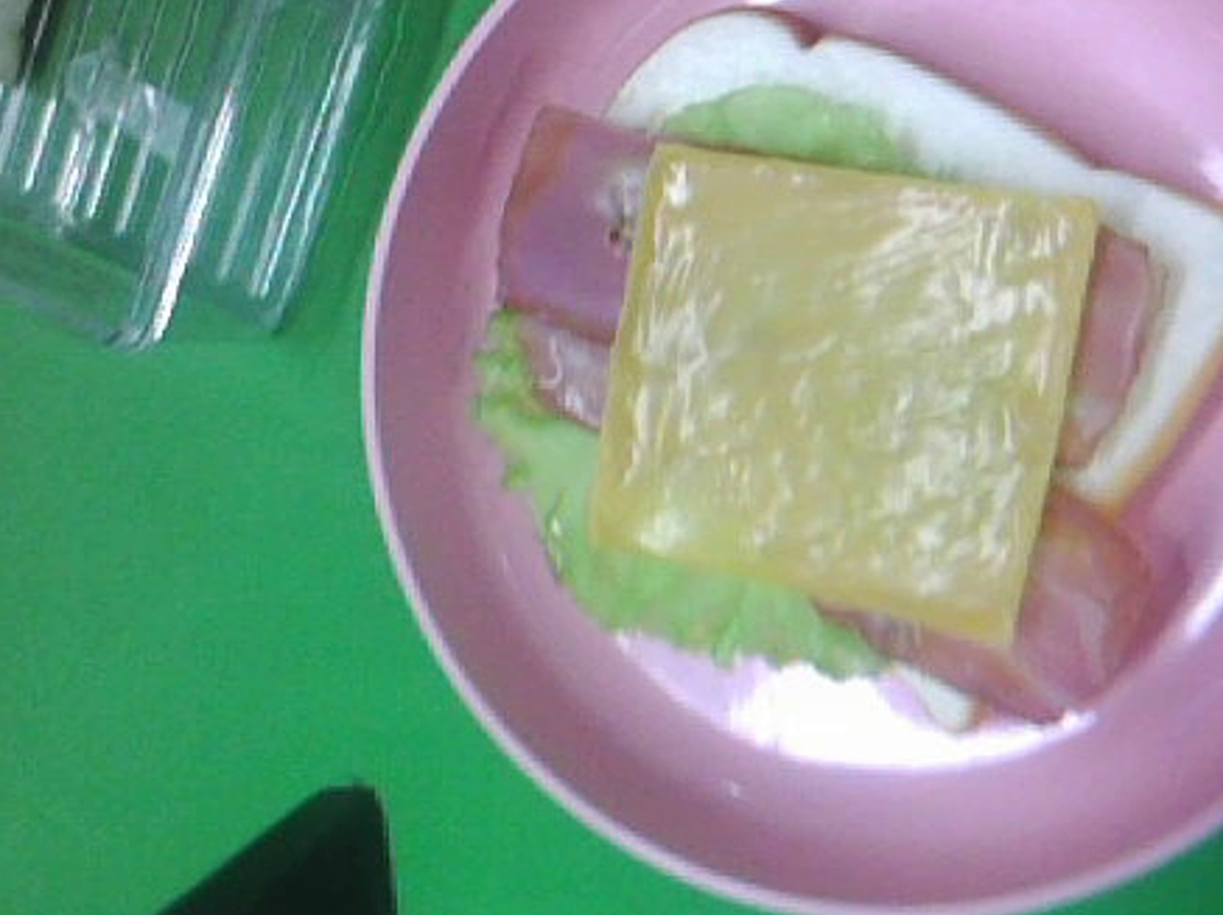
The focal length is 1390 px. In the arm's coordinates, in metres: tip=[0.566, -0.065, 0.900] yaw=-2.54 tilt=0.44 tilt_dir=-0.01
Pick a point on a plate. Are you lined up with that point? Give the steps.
Plate: at (1132, 15)
Spot straight below the gripper: (1060, 595)
Offset right in the image ≈ 0.005 m
Offset up in the image ≈ 0.103 m
Image right, in the arm's axes = (cos(yaw), sin(yaw)) = (cos(-2.54), sin(-2.54)) = (-0.824, -0.566)
Image up, in the arm's axes = (-sin(yaw), cos(yaw)) = (0.566, -0.824)
Move = offset right × image right + offset up × image up = 0.005 × (-0.824, -0.566) + 0.103 × (0.566, -0.824) = (0.054, -0.088) m
Target = tip + move = (0.566, -0.065) + (0.054, -0.088) = (0.620, -0.153) m
Distance to move = √(0.054² + (-0.088)²) = 0.103 m
Lined up (within 0.02 m)? 0.103 ≥ 0.02, so no
